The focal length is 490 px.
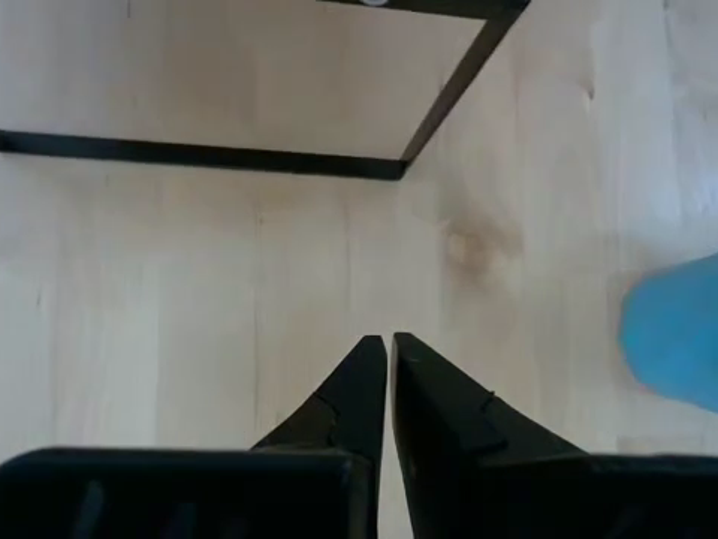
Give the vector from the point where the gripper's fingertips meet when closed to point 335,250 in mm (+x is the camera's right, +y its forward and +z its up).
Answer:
(-19, 138, 30)

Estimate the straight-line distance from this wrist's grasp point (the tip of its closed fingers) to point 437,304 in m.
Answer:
0.146

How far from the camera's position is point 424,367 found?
0.285 ft

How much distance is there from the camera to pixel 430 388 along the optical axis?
78 millimetres

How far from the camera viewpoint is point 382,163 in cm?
25.6

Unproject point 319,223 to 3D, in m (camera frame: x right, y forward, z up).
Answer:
(-0.020, 0.248, 0.023)

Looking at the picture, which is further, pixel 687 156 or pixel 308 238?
pixel 687 156

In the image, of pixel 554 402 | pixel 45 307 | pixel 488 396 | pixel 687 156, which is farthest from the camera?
pixel 687 156

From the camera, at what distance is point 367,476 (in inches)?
1.54

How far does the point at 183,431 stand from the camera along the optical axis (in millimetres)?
228

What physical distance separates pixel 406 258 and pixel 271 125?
0.098 m

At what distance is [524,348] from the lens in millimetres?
255

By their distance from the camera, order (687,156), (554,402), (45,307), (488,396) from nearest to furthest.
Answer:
1. (488,396)
2. (45,307)
3. (554,402)
4. (687,156)

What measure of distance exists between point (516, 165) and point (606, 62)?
85 mm

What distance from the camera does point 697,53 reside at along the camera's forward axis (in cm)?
28.9

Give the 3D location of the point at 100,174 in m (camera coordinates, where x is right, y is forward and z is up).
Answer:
(-0.128, 0.235, 0.047)

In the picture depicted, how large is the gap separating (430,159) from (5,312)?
0.223 metres

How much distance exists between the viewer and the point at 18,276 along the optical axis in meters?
0.225

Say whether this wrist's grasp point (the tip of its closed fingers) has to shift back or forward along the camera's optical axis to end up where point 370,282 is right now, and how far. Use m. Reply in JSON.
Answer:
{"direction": "forward", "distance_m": 0.138}

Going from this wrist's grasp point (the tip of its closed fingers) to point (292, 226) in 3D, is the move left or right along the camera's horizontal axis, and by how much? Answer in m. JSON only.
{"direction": "left", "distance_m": 0.040}

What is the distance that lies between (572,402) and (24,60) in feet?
1.081

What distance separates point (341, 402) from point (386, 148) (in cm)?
20.4

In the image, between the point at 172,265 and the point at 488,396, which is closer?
the point at 488,396

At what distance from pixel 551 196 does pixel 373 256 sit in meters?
0.104

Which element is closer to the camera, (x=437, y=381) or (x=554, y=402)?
(x=437, y=381)

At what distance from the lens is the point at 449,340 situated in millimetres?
250

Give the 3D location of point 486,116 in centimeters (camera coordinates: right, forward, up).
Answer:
(7.0, 26.7, 8.4)
